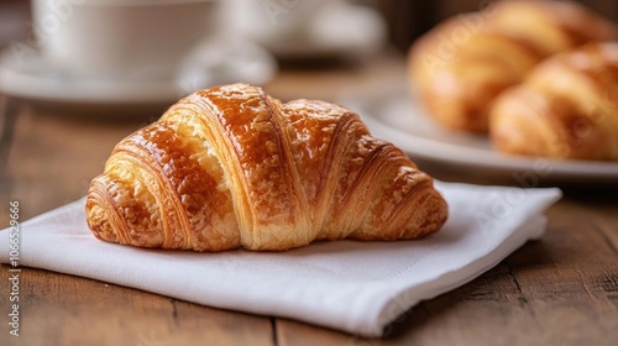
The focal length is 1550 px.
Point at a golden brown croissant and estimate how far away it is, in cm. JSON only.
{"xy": [257, 178], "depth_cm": 59.4}
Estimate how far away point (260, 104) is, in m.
0.61
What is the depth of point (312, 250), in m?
0.61
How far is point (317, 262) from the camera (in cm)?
59.3
